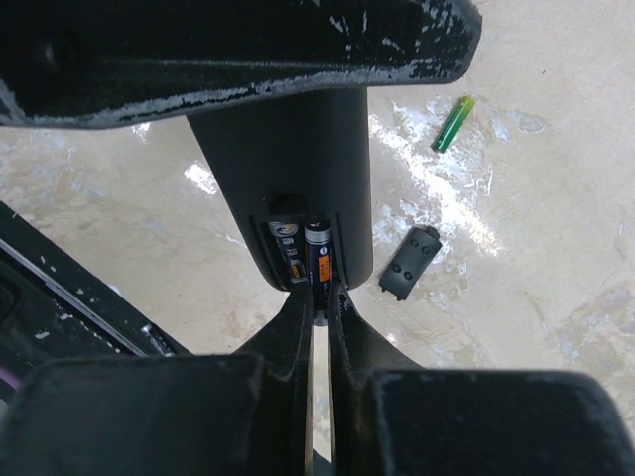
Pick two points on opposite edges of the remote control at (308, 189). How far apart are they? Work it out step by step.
Real size ≈ 4.4 cm
Edge pixels: (222, 193), (369, 187)
Size in the image = √((369 - 222)² + (193 - 187)²) = 147 px
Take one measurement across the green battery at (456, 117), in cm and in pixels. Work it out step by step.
Real size ≈ 4.5 cm
Edge pixels: (436, 152), (469, 96)
Size in the image = √((469 - 436)² + (152 - 96)²) = 65 px
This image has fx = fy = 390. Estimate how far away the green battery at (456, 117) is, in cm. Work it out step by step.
Distance from the camera = focal length · real size / size in the image = 390 · 4.5 / 65 = 27.0 cm
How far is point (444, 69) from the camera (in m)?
0.074
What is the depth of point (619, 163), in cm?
29.8
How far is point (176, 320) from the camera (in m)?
0.336
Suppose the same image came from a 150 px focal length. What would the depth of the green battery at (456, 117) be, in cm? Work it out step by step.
Distance from the camera = focal length · real size / size in the image = 150 · 4.5 / 65 = 10.4 cm
